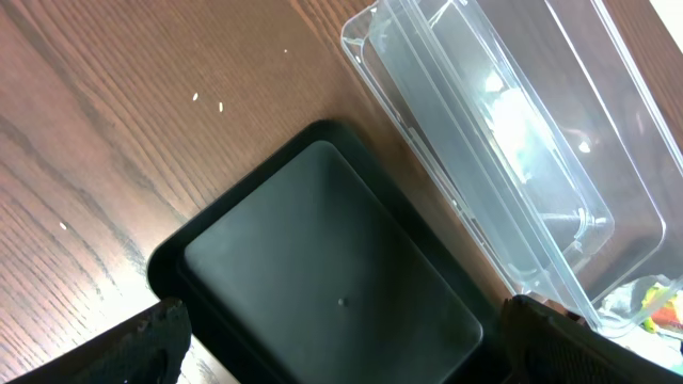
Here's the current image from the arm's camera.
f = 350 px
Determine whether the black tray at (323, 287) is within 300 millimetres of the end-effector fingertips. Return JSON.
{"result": true}
